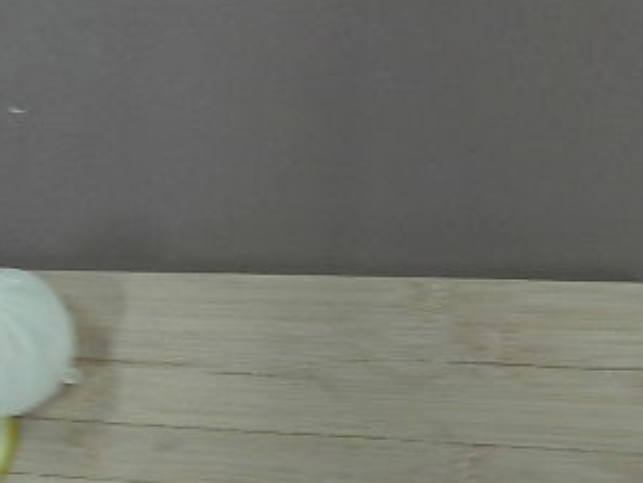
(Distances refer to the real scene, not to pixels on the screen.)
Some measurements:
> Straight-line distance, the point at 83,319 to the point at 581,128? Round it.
22 cm
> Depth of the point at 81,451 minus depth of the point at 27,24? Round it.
-8 cm
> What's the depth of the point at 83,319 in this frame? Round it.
43 cm
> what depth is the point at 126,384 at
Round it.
41 cm
